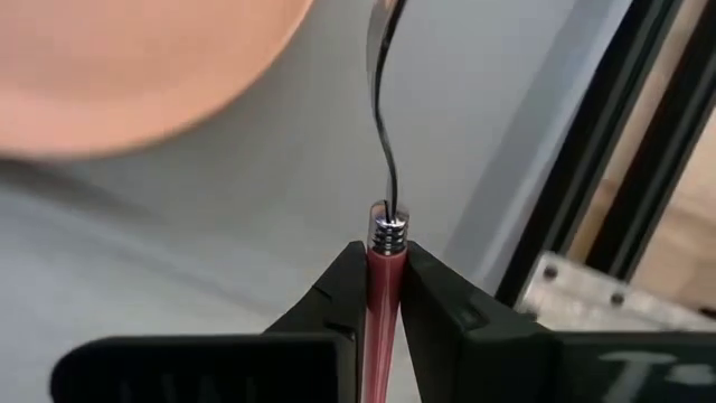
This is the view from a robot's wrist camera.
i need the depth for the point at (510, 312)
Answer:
6.5 cm.
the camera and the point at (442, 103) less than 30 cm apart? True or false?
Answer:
true
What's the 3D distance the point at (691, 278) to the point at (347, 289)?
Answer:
The distance is about 32.2 cm.
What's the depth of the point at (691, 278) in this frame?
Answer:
26.9 cm.
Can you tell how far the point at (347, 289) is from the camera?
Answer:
Maybe 7.3 cm.
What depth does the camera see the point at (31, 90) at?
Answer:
About 18.3 cm.
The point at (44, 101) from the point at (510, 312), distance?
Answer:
It comes to 23.3 cm.
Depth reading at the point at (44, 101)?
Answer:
Maybe 18.3 cm.
